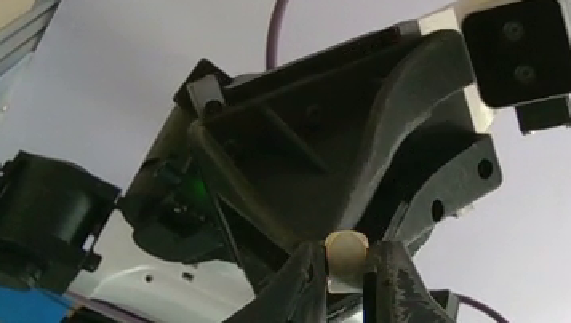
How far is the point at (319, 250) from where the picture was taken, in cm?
13.2cm
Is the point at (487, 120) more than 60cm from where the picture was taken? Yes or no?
no
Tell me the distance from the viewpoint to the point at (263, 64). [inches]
30.2in
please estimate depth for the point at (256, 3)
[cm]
73.8cm
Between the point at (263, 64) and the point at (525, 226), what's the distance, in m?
0.381m
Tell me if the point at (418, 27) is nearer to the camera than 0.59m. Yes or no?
yes
